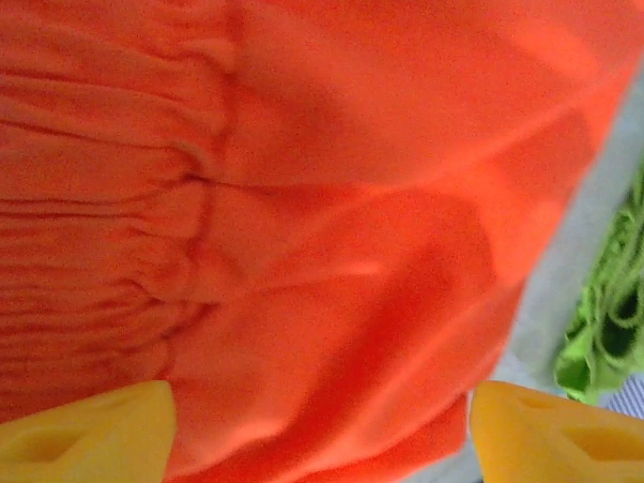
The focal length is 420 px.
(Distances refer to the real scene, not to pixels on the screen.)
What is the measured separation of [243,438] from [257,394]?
0.048 feet

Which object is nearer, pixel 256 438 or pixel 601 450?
pixel 601 450

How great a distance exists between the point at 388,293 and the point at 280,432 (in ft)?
0.19

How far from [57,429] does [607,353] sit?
45.2 centimetres

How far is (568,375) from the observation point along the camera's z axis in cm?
39.3

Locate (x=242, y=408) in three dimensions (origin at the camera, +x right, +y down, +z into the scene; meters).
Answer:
(-0.023, 0.049, 0.121)

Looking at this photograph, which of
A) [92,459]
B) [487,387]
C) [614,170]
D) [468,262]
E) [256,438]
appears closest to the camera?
[92,459]

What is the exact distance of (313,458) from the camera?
0.14 meters

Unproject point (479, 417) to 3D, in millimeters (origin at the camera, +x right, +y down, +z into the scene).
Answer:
(34, 38, 90)

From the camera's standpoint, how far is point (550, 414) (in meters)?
0.07

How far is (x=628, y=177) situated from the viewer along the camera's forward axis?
1.159ft

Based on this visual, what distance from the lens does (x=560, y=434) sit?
0.07 m

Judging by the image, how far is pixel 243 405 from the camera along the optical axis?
12.1cm

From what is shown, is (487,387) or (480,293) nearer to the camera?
(487,387)

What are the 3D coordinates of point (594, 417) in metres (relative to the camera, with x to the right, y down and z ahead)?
(0.047, 0.030, 0.072)

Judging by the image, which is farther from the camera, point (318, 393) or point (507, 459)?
point (318, 393)

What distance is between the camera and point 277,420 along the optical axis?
131mm

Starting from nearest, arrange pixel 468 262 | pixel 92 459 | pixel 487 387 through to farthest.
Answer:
pixel 92 459 < pixel 487 387 < pixel 468 262

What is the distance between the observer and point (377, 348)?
0.15 metres

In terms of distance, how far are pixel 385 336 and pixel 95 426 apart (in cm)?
10.3

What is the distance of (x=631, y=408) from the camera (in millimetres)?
661

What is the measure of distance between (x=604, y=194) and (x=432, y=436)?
0.26m

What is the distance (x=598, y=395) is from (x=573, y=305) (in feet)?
0.29
